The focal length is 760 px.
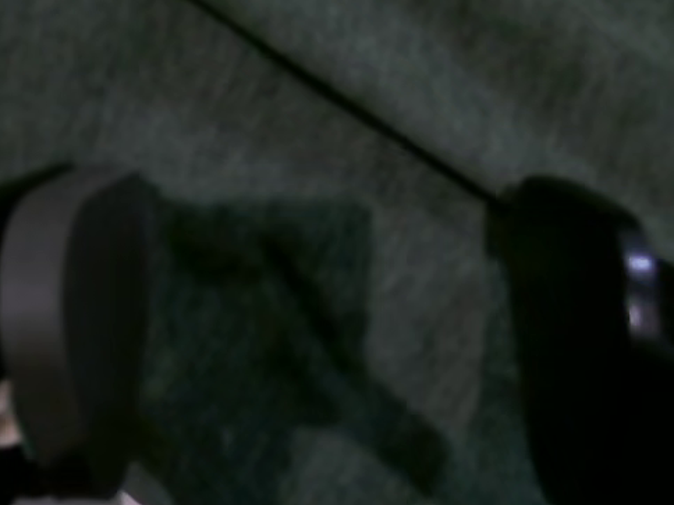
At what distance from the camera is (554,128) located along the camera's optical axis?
11.8 cm

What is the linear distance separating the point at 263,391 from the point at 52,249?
0.054 meters

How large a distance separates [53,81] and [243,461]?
0.065 meters

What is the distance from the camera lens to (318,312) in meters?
0.121

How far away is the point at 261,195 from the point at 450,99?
31 millimetres

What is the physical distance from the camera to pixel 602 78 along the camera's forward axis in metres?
0.114

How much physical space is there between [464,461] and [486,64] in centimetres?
6.3

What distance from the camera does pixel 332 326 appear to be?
121 mm

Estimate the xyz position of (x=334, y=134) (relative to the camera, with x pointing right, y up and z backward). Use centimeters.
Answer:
(0.0, 1.8, -11.6)

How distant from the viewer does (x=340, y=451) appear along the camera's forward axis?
124 millimetres

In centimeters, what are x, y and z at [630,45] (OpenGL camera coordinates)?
(4.3, 3.0, -11.4)

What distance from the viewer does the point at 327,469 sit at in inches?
4.88

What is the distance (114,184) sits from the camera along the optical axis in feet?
0.297

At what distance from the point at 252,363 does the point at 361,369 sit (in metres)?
0.017

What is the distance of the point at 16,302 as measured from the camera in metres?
0.074

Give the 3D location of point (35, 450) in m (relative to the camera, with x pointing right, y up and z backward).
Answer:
(-0.032, -0.021, -0.079)

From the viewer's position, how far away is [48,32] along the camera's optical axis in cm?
11.0

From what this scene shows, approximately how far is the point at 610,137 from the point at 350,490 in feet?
0.227
